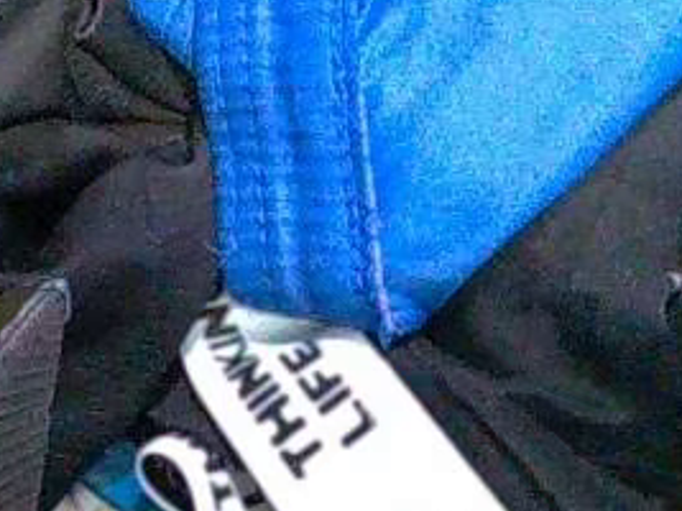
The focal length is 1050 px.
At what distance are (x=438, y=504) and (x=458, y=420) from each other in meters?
0.015

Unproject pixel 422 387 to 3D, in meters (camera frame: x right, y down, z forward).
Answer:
(0.014, 0.023, 0.190)

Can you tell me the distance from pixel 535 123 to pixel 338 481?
2.83 inches

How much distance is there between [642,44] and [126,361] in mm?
109

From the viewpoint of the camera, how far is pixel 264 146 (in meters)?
0.194

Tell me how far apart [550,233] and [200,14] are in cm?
7.7

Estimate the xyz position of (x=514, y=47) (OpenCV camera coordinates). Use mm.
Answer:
(31, -37, 189)

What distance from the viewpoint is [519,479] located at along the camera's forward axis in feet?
0.615

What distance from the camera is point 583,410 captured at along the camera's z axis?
0.192 metres

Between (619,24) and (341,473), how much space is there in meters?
0.094

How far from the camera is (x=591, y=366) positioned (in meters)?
0.193

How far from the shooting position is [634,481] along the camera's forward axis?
0.200m

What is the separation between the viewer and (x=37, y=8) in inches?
7.07

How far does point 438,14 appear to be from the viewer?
19.0 cm

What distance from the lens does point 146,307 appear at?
0.191 metres

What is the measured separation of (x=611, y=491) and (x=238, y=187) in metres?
0.087

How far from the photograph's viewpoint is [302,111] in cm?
19.1

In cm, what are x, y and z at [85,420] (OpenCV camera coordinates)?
(-4.8, 3.1, 19.3)
